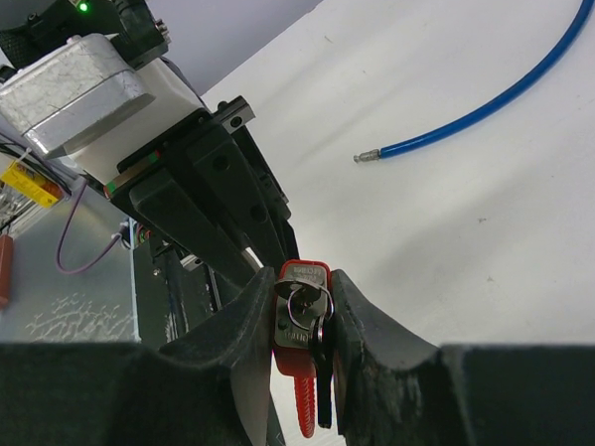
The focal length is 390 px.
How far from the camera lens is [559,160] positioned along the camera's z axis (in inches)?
14.11

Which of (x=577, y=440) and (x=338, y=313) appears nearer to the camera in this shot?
(x=577, y=440)

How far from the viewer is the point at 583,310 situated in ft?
0.958

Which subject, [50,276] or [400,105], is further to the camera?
[50,276]

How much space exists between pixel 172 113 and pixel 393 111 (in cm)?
38.0

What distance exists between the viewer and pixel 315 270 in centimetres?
14.0

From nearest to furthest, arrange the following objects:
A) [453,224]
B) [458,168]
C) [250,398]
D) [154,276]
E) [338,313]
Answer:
[250,398] → [338,313] → [453,224] → [458,168] → [154,276]

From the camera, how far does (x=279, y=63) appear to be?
27.44 inches

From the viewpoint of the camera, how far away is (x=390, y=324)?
89 millimetres

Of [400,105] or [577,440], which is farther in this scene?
[400,105]

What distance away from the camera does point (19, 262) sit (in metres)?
0.817

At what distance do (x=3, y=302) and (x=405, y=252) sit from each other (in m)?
0.776

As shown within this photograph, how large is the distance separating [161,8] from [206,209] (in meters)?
0.688

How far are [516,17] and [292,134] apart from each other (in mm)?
321

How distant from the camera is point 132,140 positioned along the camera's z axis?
0.174 m

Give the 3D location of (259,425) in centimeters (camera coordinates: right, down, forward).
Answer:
(-0.9, 5.1, 9.7)

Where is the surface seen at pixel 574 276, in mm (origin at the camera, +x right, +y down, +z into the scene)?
(224, 43, 306)

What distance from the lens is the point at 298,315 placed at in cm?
12.5

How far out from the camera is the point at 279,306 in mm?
128

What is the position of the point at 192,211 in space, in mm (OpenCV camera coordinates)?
(-48, -5, 180)

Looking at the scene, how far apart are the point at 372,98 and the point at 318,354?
470 millimetres

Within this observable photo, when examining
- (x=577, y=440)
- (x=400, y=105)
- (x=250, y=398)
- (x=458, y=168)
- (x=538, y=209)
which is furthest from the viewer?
(x=400, y=105)

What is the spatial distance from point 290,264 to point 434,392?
0.341 ft
